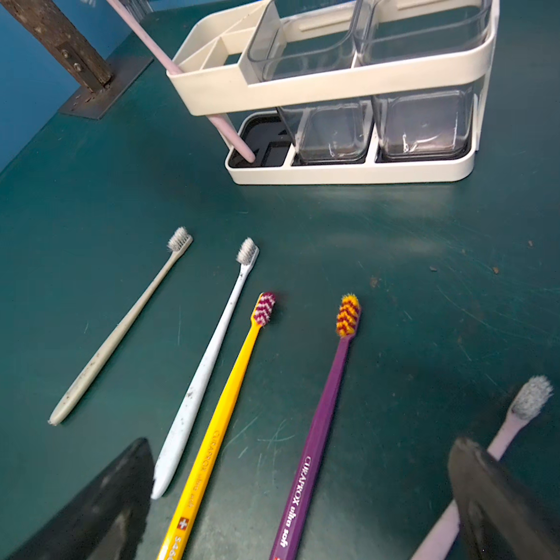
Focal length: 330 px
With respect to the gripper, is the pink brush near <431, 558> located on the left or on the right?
Right.
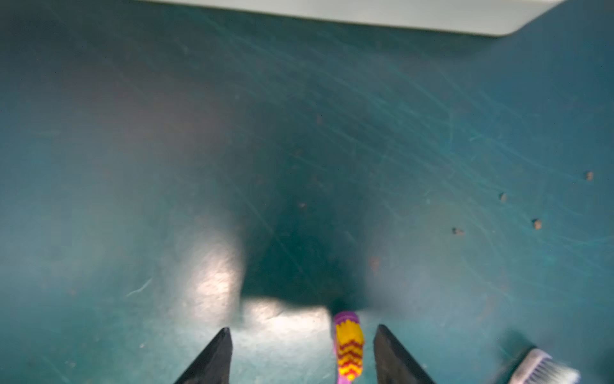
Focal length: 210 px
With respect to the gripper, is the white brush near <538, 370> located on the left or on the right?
Right.
